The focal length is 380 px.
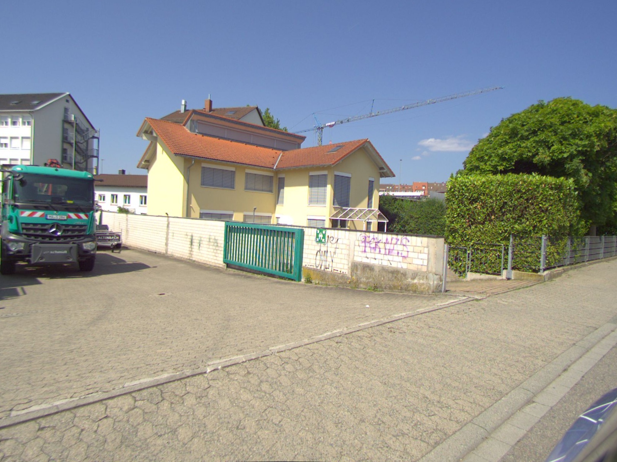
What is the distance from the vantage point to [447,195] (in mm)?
12653

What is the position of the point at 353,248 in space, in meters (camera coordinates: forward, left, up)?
(9.84, -1.12, -0.42)

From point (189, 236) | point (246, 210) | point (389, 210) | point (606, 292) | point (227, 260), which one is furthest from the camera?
point (389, 210)

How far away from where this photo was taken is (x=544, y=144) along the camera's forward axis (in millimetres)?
12334

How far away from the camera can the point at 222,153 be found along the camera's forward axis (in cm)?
2847

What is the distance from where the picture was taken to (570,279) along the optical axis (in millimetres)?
10879

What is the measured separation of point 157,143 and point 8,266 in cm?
2030

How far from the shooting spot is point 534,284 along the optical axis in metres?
9.83

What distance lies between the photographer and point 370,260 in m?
9.45

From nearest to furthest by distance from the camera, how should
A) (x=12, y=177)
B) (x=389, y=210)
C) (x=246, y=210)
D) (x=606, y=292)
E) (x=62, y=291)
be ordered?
(x=62, y=291) < (x=606, y=292) < (x=12, y=177) < (x=246, y=210) < (x=389, y=210)

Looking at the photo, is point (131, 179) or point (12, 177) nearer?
point (12, 177)

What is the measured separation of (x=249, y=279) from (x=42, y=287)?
530cm

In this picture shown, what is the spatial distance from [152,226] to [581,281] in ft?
58.9

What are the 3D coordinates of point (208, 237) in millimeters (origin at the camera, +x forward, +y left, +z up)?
(15303, 4073, -254)

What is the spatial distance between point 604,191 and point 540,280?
6.84 meters

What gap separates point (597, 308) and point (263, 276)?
828 centimetres

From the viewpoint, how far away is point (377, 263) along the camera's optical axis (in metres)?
9.28

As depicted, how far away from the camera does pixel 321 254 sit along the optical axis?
34.8 ft

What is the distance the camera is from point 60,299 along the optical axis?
7.47 m

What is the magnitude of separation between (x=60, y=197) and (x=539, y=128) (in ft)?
51.7

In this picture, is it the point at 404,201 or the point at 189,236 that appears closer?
the point at 189,236

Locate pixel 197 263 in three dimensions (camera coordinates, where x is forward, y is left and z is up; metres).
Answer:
(15.72, 4.63, -1.30)
